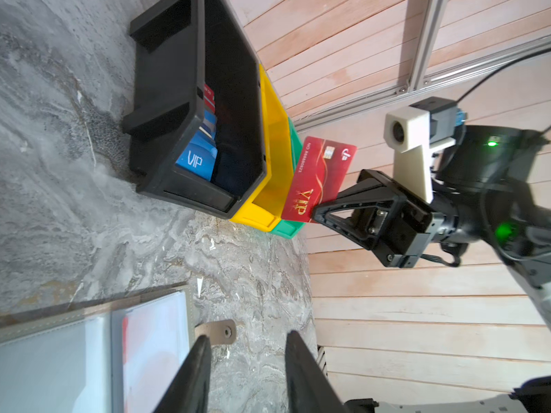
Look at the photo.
Q: distance from camera to the red card at x=317, y=175?
A: 241 millimeters
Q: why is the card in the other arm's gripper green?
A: It isn't green, the card in that gripper is red.
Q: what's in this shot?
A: A robot arm's gripper holds a red VIP card near a row of black, yellow and green bins on a grey marbled surface, with another gripper's fingers at the bottom edge.
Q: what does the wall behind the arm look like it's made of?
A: It looks like light wooden planks.
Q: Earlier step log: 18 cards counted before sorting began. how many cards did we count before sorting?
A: 18 cards
Q: Say the depth of the spot at pixel x=325, y=100.
A: 815 millimeters
Q: which is nearer, the spot at pixel x=10, y=326 or the spot at pixel x=147, y=252
A: The spot at pixel x=10, y=326
Q: Looking at this photo, is the spot at pixel x=184, y=301 farther from the camera than the spot at pixel x=500, y=358?
A: No
